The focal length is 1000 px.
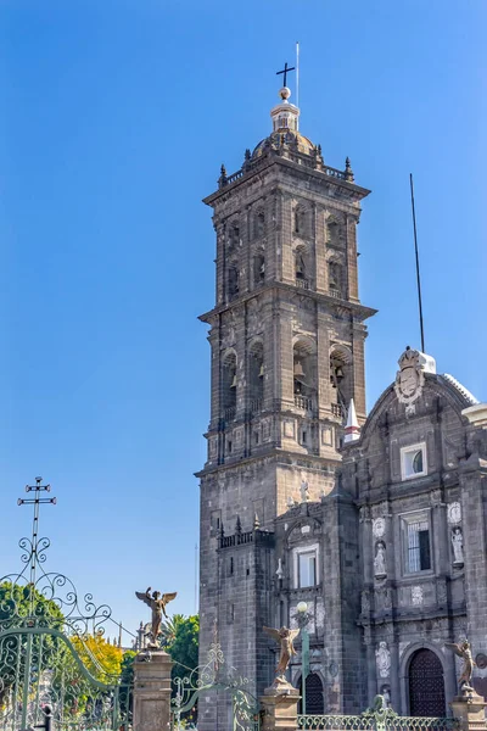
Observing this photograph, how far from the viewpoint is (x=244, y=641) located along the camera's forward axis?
43375 millimetres

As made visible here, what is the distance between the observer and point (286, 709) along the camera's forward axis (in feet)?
66.4

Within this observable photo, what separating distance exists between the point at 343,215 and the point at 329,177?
2.27 meters

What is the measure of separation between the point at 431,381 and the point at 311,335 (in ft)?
46.1

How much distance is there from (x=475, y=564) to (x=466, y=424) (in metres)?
5.22

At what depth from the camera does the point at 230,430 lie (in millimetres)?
50781

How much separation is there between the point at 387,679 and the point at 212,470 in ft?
54.5

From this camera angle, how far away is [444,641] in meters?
35.0

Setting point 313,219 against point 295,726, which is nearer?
point 295,726

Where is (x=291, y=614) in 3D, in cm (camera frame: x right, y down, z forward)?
(201, 1043, 4175)

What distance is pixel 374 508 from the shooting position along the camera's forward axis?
39281mm

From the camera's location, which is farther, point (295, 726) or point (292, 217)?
point (292, 217)

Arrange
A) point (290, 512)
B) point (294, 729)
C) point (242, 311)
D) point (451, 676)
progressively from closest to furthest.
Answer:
point (294, 729)
point (451, 676)
point (290, 512)
point (242, 311)

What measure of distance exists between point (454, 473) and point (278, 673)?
1699 centimetres

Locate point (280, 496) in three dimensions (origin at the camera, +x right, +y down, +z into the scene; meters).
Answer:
(1.74, 6.12, 46.62)

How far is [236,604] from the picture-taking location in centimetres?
4428

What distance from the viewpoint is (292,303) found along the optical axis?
51.0 metres

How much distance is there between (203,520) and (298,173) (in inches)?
751

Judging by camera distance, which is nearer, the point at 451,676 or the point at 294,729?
the point at 294,729

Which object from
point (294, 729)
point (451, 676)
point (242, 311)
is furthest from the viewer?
point (242, 311)

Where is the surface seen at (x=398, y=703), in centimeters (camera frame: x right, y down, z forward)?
(561, 1220, 3600)

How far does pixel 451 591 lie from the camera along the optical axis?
35219 millimetres

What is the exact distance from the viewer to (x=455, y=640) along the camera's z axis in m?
34.8
